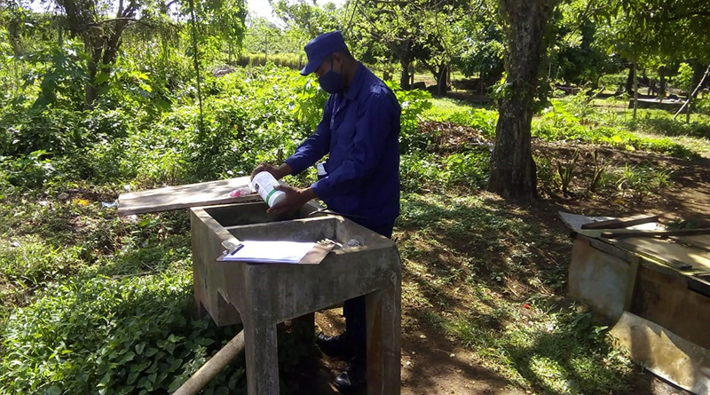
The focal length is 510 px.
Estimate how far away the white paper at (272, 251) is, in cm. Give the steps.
Edges: (220, 256), (303, 257)
Physical size ≈ 33.0 cm
Size in pixels = √((303 - 220)² + (257 - 256)²) = 83 px
Distance from the camera = focal length · physical size / size in pixels = 510 · 33.0 / 83 = 202.8 cm
